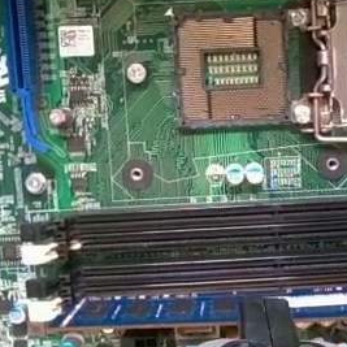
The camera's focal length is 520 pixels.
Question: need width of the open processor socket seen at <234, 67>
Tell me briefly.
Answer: Best guess: 39 mm.

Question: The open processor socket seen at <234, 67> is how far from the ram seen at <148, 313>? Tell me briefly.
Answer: ~96 mm

